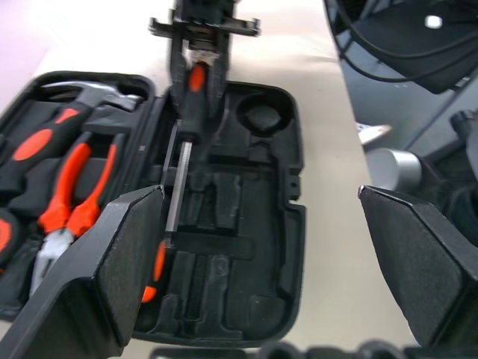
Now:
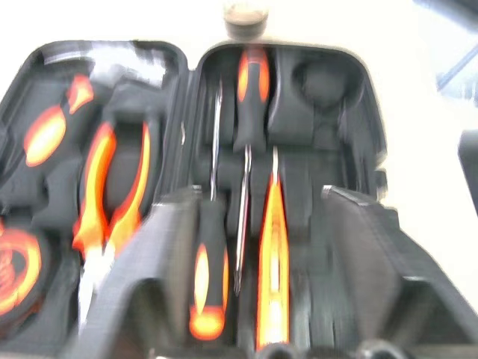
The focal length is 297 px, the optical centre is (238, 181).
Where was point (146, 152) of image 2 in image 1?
[110, 156]
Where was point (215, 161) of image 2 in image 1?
[165, 166]
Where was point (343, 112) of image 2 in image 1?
[275, 134]
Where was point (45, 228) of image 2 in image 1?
[17, 211]
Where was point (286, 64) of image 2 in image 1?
[235, 97]
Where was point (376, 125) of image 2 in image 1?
[299, 144]
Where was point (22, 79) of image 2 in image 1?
[23, 98]
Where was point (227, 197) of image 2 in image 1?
[171, 193]
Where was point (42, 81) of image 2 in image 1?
[39, 100]
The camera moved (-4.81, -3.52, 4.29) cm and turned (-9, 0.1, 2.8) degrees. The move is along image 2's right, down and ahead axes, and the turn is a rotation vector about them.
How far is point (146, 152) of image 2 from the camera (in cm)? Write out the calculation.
In image 1: (110, 156)
Lens distortion: small
Without the rotation = (110, 156) rotated by (9, -0.1, -2.8) degrees = (104, 115)
Disparity in x = 104 - 146 = -42 px
Pixels from centre = 104 - 238 = -134 px
Depth = (focal length · move right - pixels from centre · move ahead) / disparity = (297 · (-4.81) - (-134) · 4.29) / (-42) = (-1428.57 - (-574.86)) / (-42) = -853.71 / (-42) = 20.3 cm
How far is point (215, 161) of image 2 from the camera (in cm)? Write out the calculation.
In image 1: (165, 166)
Lens distortion: small
Without the rotation = (165, 166) rotated by (9, -0.1, -2.8) degrees = (161, 122)
Disparity in x = 161 - 215 = -54 px
Pixels from centre = 161 - 238 = -77 px
Depth = (focal length · move right - pixels from centre · move ahead) / disparity = (297 · (-4.81) - (-77) · 4.29) / (-54) = (-1428.57 - (-330.33)) / (-54) = -1098.24 / (-54) = 20.3 cm
